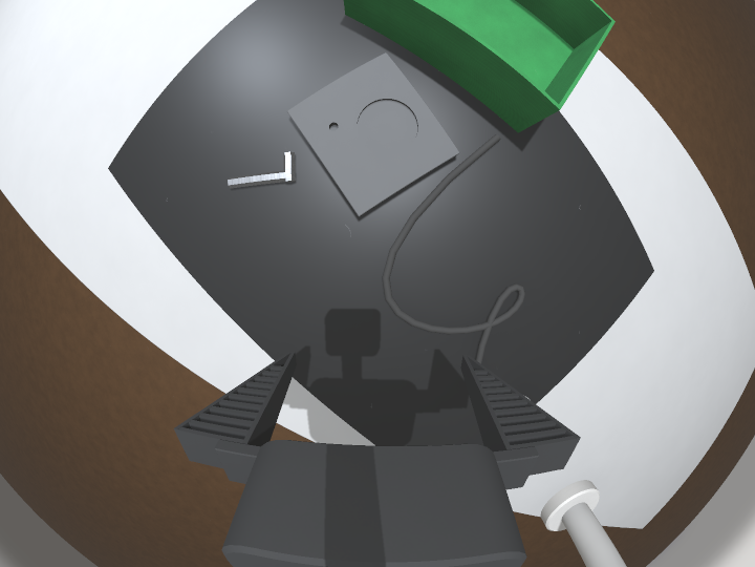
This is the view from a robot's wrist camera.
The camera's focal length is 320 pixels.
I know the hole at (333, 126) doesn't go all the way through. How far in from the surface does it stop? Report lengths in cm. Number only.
0.7
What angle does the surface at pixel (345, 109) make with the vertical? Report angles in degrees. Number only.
90
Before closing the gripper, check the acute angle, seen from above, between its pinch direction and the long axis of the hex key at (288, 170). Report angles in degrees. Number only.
3
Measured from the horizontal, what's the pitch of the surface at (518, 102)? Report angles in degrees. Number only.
90
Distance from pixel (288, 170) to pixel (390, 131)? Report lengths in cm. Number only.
8.4
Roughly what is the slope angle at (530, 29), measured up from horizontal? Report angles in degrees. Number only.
0
